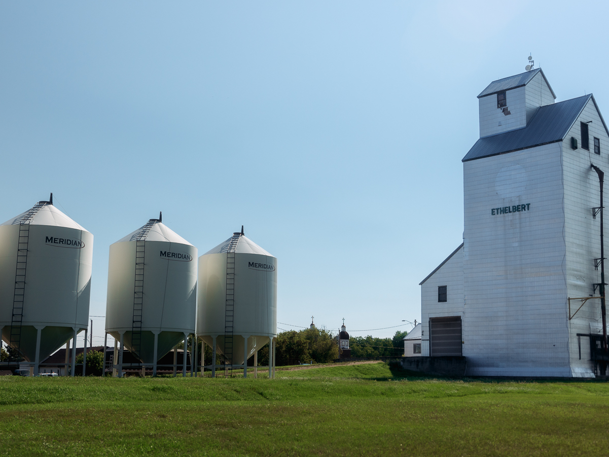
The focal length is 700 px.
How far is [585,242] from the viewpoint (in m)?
53.7

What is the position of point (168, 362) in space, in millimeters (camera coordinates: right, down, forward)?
(-13488, 13306, 69837)

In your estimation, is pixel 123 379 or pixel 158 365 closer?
pixel 123 379

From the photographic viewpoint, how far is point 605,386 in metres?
43.7

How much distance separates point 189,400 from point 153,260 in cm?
1522

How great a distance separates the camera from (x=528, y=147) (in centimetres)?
5464

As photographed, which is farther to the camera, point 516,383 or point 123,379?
point 516,383

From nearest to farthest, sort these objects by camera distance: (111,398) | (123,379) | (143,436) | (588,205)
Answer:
(143,436), (111,398), (123,379), (588,205)

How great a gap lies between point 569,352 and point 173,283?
94.9 ft

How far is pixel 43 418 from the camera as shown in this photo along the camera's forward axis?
20.8m

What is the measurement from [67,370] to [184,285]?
8.23 metres

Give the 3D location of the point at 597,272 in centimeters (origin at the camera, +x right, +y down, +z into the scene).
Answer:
(2279, 344, 5424)

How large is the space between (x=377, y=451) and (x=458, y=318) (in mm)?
46016

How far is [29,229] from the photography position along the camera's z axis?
125 feet

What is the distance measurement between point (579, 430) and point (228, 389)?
16.4 meters

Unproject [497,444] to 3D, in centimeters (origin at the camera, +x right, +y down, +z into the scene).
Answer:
(485, 543, 1758)

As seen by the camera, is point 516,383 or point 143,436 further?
point 516,383

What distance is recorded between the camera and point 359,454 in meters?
16.4

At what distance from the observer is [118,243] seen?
4377cm

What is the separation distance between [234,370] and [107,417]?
1259 inches

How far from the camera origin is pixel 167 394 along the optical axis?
1176 inches

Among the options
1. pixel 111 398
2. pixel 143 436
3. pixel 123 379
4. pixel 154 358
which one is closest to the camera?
pixel 143 436

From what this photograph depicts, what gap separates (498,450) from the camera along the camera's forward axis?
16.8 metres
